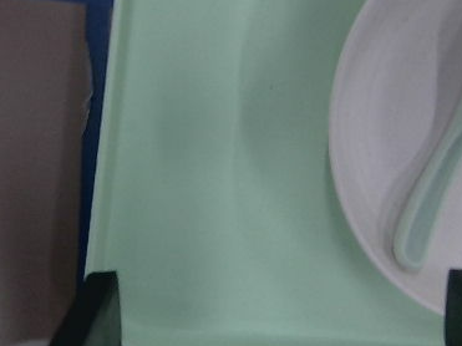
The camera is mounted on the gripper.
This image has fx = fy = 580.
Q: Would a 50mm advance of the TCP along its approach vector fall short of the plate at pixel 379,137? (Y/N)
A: Y.
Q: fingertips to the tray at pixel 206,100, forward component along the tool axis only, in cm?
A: 10.5cm.
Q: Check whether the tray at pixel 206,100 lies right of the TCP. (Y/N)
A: N.
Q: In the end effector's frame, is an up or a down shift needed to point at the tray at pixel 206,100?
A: Up.
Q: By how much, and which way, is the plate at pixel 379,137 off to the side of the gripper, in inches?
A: Right: 1.9in.
